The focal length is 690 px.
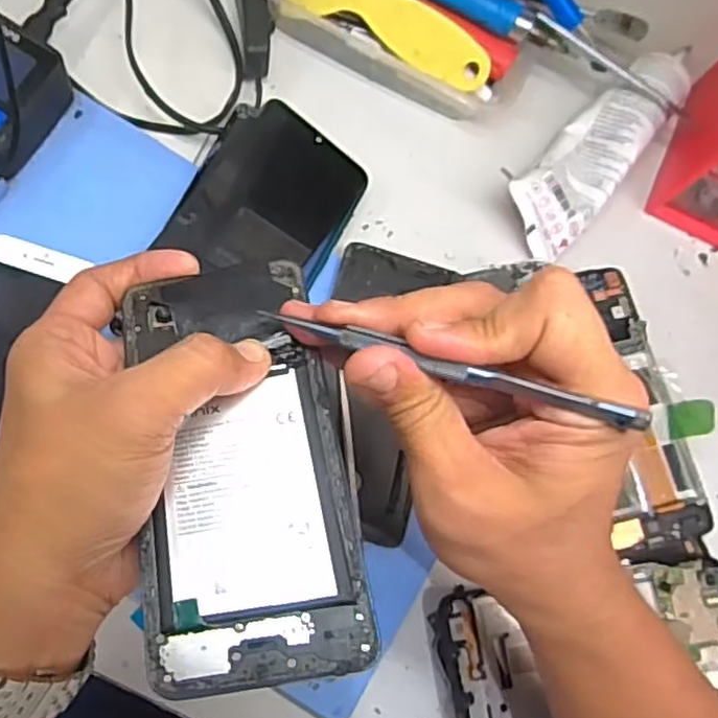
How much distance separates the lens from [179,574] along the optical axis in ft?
0.72

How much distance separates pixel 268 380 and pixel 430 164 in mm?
247

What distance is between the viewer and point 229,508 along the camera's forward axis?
23.4 centimetres

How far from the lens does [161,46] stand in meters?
0.43

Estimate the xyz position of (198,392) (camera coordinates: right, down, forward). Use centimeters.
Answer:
(-5.6, 1.2, 22.6)

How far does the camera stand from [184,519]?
22.9cm

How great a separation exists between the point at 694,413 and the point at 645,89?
19.4cm

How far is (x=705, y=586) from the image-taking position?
39.8 centimetres

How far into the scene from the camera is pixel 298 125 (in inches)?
16.15

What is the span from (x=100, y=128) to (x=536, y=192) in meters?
0.25

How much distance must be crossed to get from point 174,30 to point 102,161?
0.10 metres

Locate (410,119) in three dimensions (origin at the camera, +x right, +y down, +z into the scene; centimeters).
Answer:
(2.5, -14.7, 47.2)

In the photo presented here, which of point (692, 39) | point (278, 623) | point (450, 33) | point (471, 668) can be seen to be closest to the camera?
point (278, 623)

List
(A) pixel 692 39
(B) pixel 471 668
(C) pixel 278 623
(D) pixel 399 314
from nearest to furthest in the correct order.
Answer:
(C) pixel 278 623, (D) pixel 399 314, (B) pixel 471 668, (A) pixel 692 39

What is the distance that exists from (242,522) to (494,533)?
0.277ft

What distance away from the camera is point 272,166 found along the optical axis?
0.40 m

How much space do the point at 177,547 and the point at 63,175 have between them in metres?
0.26

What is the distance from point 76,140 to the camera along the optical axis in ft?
1.30

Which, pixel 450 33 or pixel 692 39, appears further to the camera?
pixel 692 39

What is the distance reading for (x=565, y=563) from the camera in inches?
9.69

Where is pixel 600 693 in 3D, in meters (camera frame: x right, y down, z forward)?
(0.088, 0.128, 0.263)

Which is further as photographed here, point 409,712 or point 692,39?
point 692,39

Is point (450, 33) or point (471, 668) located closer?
point (471, 668)
